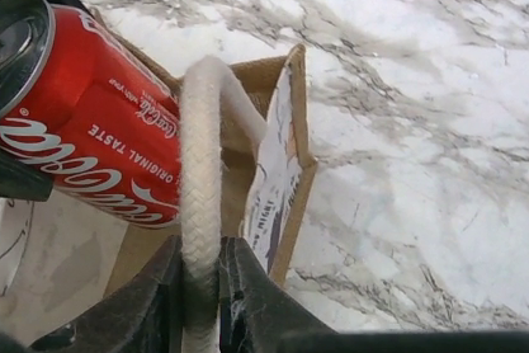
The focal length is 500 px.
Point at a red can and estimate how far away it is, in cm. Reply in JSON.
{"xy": [39, 83], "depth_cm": 16.0}
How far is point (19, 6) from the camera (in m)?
0.177
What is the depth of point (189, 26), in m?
0.453
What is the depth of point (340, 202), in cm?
38.2
